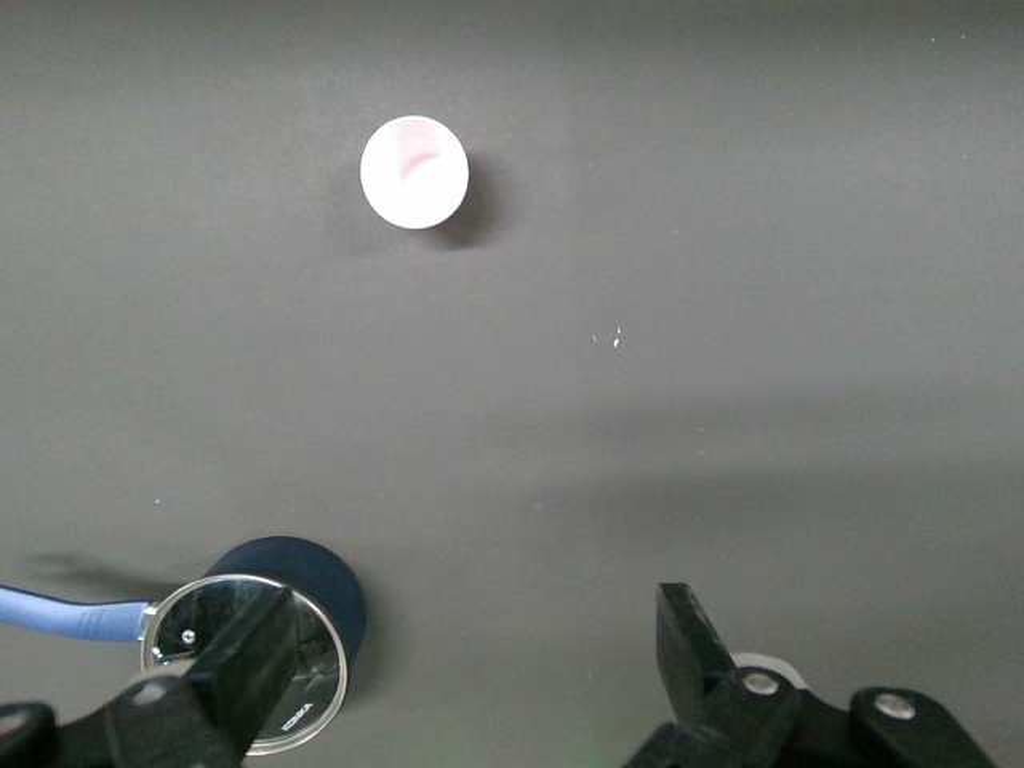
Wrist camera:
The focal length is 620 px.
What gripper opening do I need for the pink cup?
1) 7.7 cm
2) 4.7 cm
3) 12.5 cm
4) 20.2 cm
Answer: 1)
